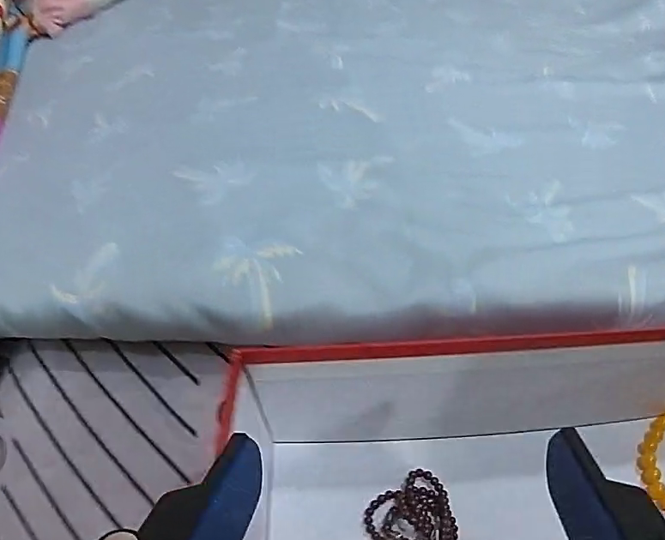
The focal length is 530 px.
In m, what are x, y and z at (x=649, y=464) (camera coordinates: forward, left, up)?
(0.187, -0.136, -0.084)

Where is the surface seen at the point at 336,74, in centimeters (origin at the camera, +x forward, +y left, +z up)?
(39.0, -0.1, 15.2)

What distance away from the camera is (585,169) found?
294 mm

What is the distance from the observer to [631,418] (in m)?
0.21

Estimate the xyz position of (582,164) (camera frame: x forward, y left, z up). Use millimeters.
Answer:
(297, -153, 68)

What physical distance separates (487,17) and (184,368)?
473mm

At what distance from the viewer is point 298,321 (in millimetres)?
229

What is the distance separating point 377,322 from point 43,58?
20.30 inches

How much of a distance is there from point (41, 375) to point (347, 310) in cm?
17.0

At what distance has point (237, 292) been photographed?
0.779ft

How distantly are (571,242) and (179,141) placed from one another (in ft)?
0.81

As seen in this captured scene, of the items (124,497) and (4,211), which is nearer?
(124,497)

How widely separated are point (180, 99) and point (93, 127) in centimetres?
7.0

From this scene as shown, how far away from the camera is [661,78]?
1.320ft

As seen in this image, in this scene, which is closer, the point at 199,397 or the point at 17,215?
the point at 199,397

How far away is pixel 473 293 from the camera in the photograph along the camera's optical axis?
0.23 m

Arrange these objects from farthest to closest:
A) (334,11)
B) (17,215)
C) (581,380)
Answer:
(334,11) → (17,215) → (581,380)

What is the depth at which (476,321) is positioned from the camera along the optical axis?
0.727ft

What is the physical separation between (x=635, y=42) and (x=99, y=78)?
1.812ft

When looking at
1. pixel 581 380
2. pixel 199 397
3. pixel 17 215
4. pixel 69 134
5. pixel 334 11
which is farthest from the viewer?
pixel 334 11

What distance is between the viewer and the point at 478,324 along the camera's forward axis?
22.2 centimetres

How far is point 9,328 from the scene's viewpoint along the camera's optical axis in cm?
24.5
